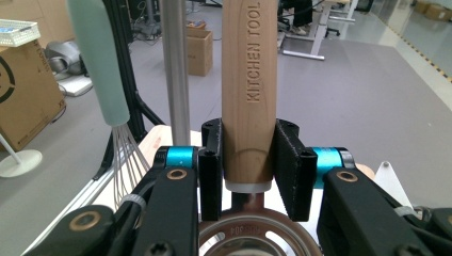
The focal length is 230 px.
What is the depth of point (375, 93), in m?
2.17
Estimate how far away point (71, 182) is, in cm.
125.3
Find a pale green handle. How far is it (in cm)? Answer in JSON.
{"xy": [89, 16], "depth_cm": 14.7}
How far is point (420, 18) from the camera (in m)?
4.50
